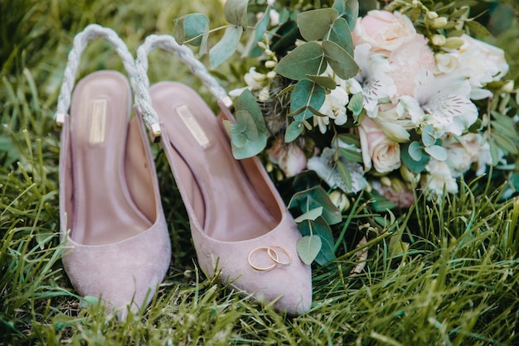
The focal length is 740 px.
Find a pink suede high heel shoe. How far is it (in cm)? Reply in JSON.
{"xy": [108, 186], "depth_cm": 61.9}
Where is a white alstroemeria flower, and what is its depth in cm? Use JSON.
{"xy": [440, 103], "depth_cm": 55.3}
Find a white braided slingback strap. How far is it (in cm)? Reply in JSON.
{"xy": [184, 58], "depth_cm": 61.0}
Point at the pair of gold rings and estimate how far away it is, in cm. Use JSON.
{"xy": [271, 257], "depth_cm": 52.1}
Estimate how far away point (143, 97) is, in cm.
57.4
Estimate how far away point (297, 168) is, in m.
0.582
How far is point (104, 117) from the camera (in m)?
0.645
